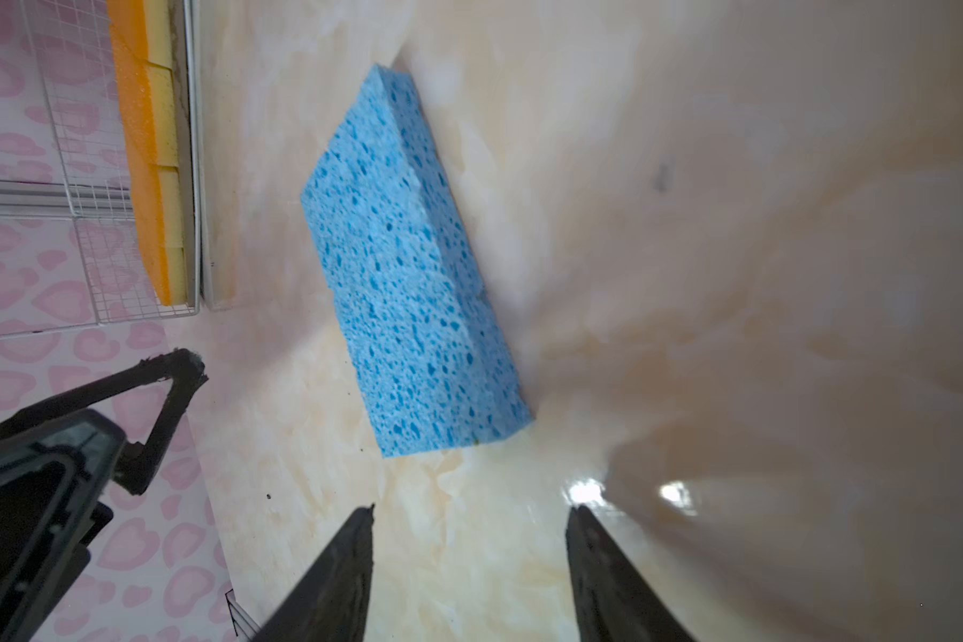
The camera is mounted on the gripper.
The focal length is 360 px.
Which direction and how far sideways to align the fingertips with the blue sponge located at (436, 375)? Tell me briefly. Just about 0.4 in to the left.
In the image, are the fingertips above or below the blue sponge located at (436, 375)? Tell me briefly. The fingertips appear below the blue sponge located at (436, 375) in the image.
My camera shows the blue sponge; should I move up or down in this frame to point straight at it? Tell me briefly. Should be up.
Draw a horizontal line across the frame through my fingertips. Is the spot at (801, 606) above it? No.
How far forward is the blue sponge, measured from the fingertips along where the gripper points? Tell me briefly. 1.5 in from the fingertips.
